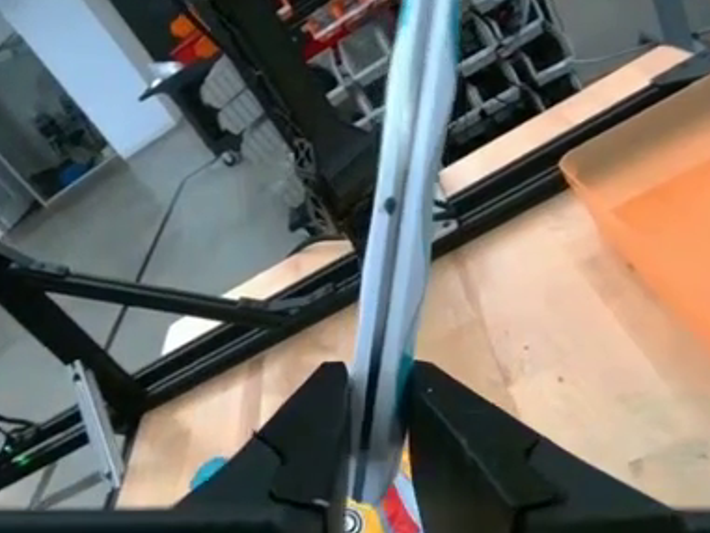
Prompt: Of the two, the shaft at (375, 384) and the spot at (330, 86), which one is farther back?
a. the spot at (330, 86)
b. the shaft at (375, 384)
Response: a

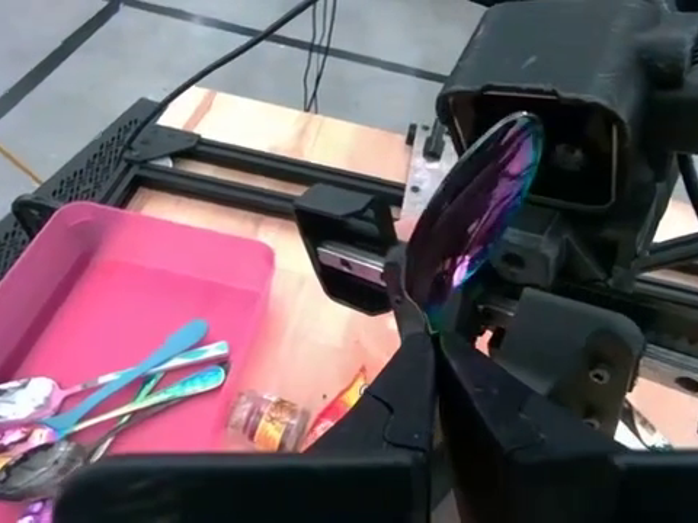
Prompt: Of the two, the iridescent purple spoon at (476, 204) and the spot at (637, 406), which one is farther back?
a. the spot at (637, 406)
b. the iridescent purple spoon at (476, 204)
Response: a

